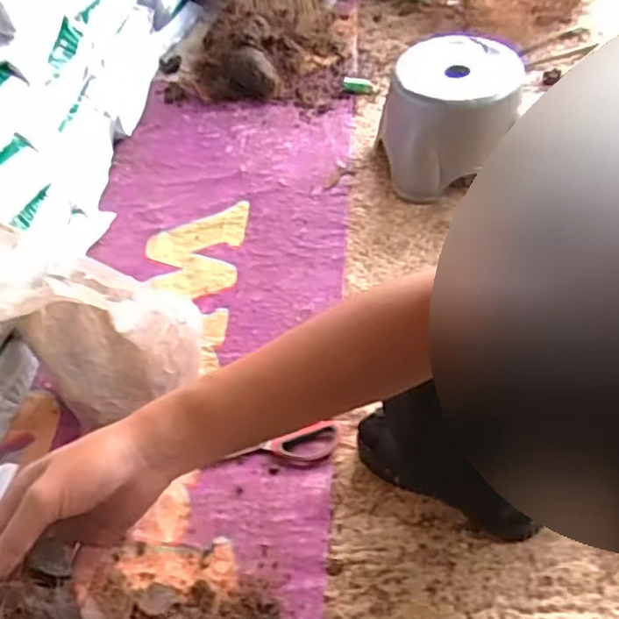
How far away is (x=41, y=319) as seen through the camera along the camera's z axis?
756mm

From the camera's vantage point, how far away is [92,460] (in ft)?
1.211

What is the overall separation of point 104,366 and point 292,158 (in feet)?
1.977

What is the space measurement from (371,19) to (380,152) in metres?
0.489

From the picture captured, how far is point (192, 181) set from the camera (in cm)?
120.3

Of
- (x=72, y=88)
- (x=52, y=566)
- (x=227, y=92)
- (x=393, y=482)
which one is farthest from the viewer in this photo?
(x=227, y=92)

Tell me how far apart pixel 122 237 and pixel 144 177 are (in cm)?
15.6

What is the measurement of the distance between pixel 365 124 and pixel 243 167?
0.250m

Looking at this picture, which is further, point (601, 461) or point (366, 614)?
point (366, 614)

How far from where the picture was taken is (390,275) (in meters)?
1.013

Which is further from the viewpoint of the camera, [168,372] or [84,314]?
[168,372]

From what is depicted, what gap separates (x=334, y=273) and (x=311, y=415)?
0.639 metres

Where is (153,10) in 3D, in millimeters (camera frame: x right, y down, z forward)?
(-335, -645, 1408)

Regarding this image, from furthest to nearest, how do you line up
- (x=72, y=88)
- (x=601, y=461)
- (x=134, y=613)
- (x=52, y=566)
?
1. (x=72, y=88)
2. (x=134, y=613)
3. (x=601, y=461)
4. (x=52, y=566)

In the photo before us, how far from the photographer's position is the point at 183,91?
1362mm

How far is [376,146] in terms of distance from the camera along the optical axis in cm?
115.4

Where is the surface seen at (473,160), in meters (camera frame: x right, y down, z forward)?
(0.259, -0.236, 1.037)

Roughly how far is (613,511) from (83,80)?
3.565ft

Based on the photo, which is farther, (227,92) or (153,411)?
(227,92)

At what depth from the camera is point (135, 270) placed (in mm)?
1092

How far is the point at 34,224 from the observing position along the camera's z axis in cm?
99.5

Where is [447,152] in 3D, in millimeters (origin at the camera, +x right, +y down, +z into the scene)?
(216, -246, 1021)

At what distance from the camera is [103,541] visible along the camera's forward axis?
0.403 m
